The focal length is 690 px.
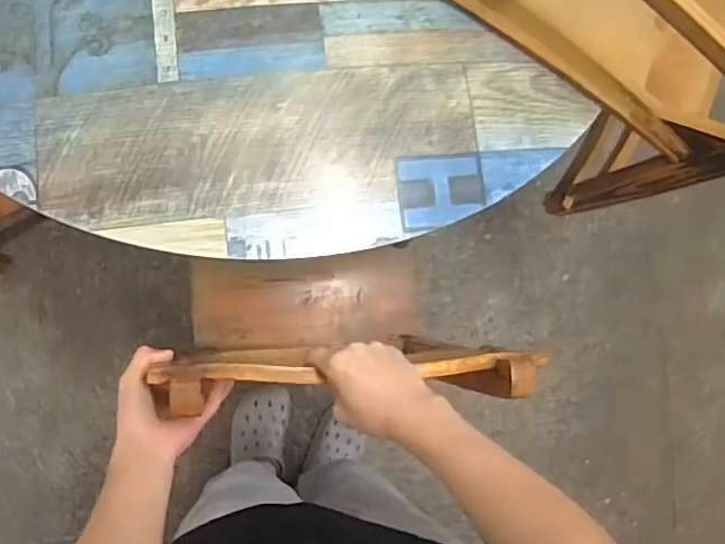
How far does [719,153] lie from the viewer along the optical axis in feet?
2.647

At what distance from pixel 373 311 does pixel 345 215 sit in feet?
1.242

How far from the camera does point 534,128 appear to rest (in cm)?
83.3

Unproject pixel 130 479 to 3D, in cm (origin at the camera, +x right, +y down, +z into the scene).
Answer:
(-19.4, 17.9, 54.7)

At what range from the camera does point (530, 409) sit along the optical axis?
1565mm

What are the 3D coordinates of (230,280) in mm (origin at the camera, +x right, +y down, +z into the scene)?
(-196, 13, 1011)

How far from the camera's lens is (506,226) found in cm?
160.3

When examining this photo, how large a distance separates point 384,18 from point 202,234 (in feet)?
1.111

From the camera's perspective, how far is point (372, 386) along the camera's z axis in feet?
2.002

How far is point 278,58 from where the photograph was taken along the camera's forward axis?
30.13 inches

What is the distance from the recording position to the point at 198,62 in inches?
29.23

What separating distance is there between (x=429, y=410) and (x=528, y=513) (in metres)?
0.145

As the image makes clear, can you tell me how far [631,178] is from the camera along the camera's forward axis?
3.413ft

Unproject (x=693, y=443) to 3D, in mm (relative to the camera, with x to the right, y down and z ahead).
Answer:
(873, 429, 1597)

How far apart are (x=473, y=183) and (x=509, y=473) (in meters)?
0.399

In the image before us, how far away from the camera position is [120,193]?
2.355 feet
